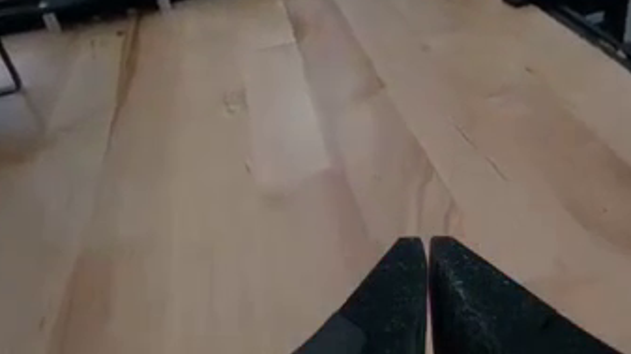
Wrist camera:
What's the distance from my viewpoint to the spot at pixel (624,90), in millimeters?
358 mm
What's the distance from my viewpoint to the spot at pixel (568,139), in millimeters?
327 mm
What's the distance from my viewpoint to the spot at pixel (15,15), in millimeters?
621 mm
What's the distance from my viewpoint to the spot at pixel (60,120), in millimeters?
450 mm
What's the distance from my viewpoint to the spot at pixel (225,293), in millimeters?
279 mm
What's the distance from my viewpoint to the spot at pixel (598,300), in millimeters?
236 mm
